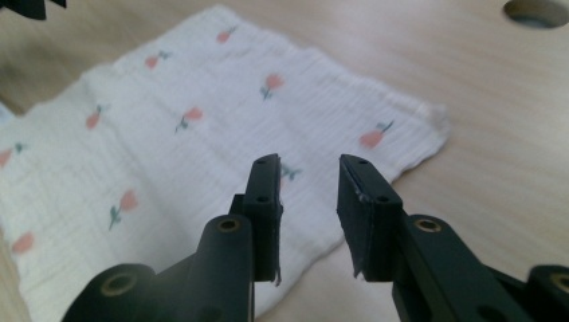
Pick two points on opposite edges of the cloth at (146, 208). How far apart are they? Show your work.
Real span ≈ 29.3 cm
Endpoints: (19, 275), (384, 84)
Span in pixels = √((384 - 19)² + (275 - 84)²) = 412 px
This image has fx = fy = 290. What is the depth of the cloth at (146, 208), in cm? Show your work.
Depth = focal length × real span / span in pixels = 290 × 29.3 / 412 = 20.6 cm
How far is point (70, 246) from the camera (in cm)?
19.6
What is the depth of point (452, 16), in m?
0.272
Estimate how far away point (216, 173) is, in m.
0.212
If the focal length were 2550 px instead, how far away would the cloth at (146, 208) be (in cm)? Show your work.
Depth = focal length × real span / span in pixels = 2550 × 29.3 / 412 = 181.3 cm
